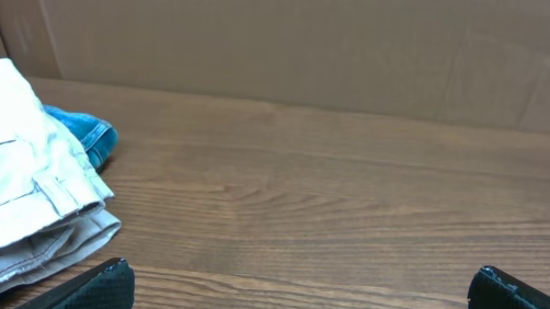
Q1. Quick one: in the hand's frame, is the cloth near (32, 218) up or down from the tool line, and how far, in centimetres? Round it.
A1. Down 7 centimetres

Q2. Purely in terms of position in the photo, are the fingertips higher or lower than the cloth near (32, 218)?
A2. Lower

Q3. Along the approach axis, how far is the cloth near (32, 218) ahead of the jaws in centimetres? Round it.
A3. Around 13 centimetres

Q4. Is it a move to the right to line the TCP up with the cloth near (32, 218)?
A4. No

